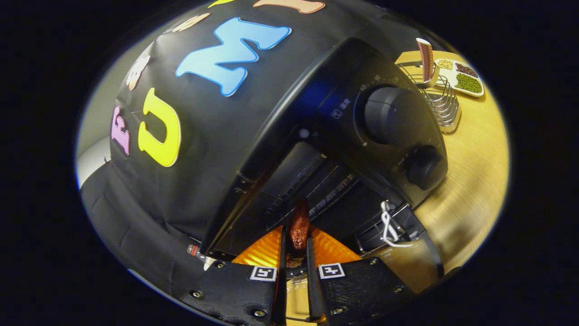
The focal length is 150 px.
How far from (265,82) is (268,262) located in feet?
1.417

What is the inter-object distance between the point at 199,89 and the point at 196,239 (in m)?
0.941

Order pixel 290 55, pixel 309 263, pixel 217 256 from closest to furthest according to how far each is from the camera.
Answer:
pixel 309 263 → pixel 217 256 → pixel 290 55

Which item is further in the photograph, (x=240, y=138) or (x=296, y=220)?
(x=240, y=138)

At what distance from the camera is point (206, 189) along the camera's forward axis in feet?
1.700

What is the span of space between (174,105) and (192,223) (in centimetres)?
69.4

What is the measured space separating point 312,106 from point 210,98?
1.438 ft

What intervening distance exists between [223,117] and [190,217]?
2.078ft

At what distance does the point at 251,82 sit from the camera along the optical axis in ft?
1.109

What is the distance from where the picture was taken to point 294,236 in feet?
0.361

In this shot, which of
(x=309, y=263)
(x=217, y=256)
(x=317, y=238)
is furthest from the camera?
(x=217, y=256)

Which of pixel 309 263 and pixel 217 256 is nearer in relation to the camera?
pixel 309 263

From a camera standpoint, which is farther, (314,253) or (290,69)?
(290,69)

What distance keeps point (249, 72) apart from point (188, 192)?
58.6 cm

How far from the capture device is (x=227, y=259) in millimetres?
174

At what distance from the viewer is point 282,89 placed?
34.9 centimetres

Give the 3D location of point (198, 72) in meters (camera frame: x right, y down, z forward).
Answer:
(-0.304, -0.350, 0.306)

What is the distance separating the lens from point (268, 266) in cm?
7.0

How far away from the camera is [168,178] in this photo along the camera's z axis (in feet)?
1.602

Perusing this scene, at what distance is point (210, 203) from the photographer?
21.79 inches

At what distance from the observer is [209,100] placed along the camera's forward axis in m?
0.353

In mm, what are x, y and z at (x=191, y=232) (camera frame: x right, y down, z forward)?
(-623, 464, 660)

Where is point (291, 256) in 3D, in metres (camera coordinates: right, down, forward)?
(0.001, 0.087, 0.102)
